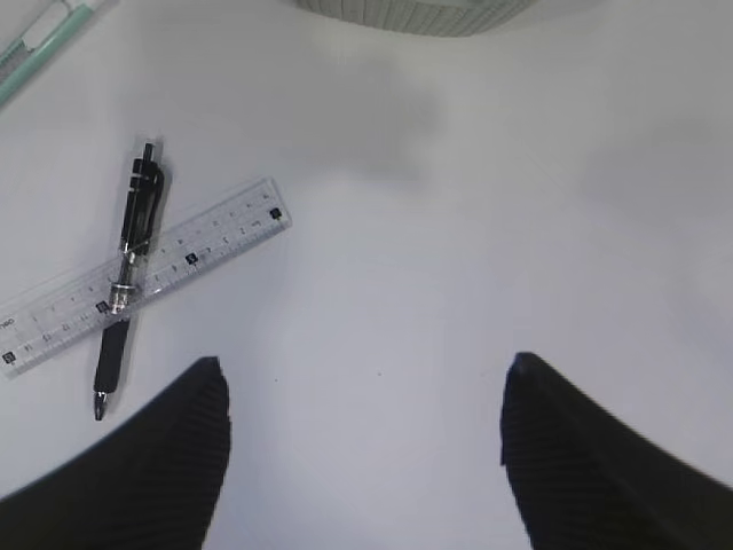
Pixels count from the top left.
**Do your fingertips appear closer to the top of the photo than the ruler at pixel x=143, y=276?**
No.

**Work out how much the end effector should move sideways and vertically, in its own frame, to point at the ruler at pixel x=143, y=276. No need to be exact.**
Move 11 centimetres left and 6 centimetres down.

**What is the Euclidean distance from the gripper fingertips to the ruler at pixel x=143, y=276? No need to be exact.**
The ruler at pixel x=143, y=276 is 21 centimetres away.

